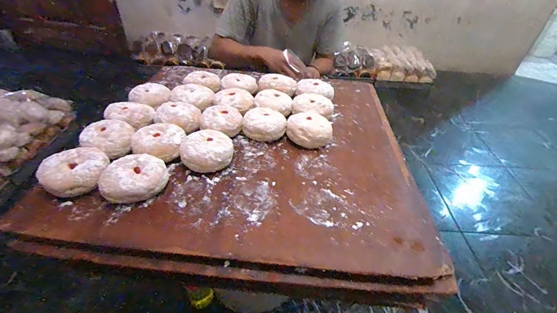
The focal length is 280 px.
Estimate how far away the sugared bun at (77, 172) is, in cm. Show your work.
Edges: (37, 180), (110, 162)
True span ≈ 11.3 cm
Apparent span = √((110 − 37)² + (180 − 162)²) = 75 px
Distance = focal length × true span ÷ apparent span = 280 × 11.3 ÷ 75 = 42.2 cm
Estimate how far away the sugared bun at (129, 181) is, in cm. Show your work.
Edges: (97, 187), (170, 174)
True span ≈ 11.0 cm
Apparent span = √((170 − 97)² + (187 − 174)²) = 74 px
Distance = focal length × true span ÷ apparent span = 280 × 11.0 ÷ 74 = 41.6 cm
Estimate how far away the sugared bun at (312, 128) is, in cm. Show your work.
Edges: (285, 130), (333, 130)
True span ≈ 9.1 cm
Apparent span = 333 − 285 = 48 px
Distance = focal length × true span ÷ apparent span = 280 × 9.1 ÷ 48 = 53.1 cm
